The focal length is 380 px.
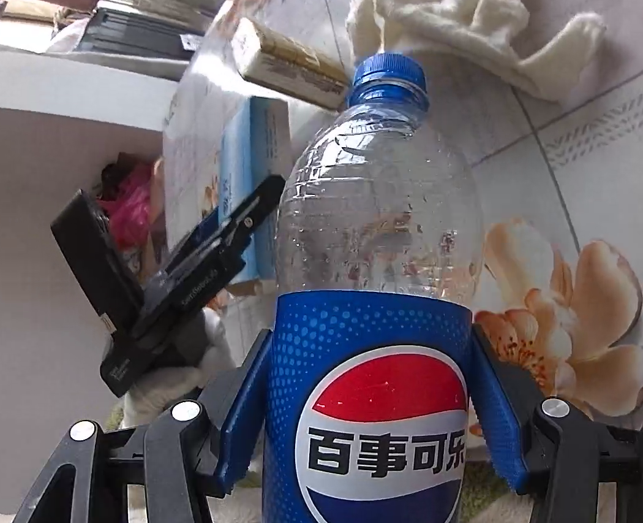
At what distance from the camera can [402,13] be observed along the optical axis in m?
0.167

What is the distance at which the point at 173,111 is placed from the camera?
646mm

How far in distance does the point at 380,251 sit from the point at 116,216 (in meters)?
1.400

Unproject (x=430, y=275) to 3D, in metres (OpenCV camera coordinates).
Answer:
(0.028, 0.004, 0.093)

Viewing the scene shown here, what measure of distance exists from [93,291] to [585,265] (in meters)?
0.238

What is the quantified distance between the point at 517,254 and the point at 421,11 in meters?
0.134

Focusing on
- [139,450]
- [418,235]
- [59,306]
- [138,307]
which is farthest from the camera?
[59,306]

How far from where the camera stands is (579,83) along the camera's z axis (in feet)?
0.413

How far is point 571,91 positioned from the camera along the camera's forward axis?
0.425ft

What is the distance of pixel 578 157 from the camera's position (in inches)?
5.12

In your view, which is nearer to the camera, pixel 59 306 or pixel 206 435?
pixel 206 435

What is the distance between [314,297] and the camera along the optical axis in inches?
3.59

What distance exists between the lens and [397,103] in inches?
4.44

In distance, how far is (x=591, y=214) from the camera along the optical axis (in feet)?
0.414

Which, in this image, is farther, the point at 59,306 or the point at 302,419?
the point at 59,306

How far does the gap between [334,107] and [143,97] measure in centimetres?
137.0

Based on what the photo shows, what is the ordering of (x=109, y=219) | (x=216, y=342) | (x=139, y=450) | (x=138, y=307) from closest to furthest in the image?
(x=139, y=450)
(x=138, y=307)
(x=216, y=342)
(x=109, y=219)

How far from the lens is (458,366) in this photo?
8.9cm

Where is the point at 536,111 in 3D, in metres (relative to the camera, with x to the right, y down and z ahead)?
(0.099, -0.070, 0.145)

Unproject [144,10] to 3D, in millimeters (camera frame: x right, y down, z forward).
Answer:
(-1295, -1663, 1957)

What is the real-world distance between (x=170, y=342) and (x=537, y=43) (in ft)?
0.808

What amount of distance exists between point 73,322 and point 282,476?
5.886 ft

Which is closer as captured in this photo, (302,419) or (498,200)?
(302,419)
